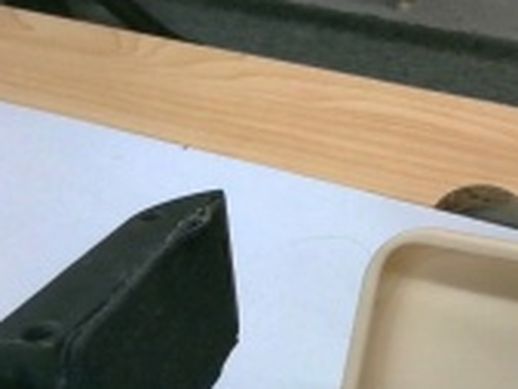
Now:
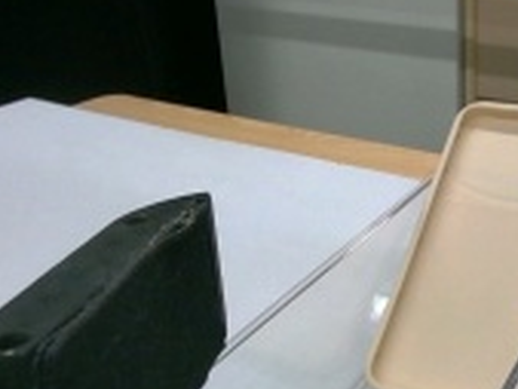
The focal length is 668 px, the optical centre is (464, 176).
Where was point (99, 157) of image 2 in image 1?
out of view
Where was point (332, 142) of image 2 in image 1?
[182, 61]
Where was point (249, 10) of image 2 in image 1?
out of view
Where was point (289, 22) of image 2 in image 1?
out of view
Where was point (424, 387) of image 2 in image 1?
out of view
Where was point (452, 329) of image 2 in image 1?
out of view
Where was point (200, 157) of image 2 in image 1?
out of view
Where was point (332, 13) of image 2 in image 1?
out of view
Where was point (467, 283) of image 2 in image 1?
out of view
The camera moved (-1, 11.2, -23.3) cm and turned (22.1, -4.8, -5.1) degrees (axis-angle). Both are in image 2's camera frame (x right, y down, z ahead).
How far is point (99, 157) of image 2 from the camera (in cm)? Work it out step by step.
Same point in image 1: out of view, so can't triangulate
Estimated depth ≈ 57.1 cm
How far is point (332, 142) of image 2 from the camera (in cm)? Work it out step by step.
Same point in image 1: (182, 61)
Lens distortion: small
With the camera's turn undone = (182, 61) rotated by (-22.1, 4.8, 5.1) degrees = (245, 300)
Shift in y = 300 - 142 = 158 px
Pixels from centre = 300 - 176 = 124 px
Depth = (focal length * move down - pixels from centre * move ahead) / shift = (668 * 11.2 - 124 * (-23.3)) / 158 = (7481.6 - (-2889.2)) / 158 = 10370.8 / 158 = 65.6 cm
